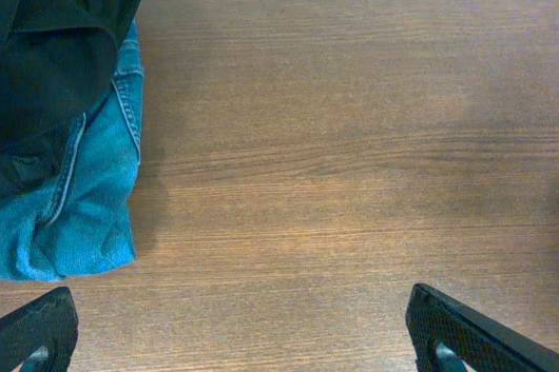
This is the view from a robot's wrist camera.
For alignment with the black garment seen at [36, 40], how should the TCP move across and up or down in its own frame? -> left: 14.8 cm / up: 5.7 cm
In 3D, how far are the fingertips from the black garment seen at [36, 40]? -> about 24.8 cm
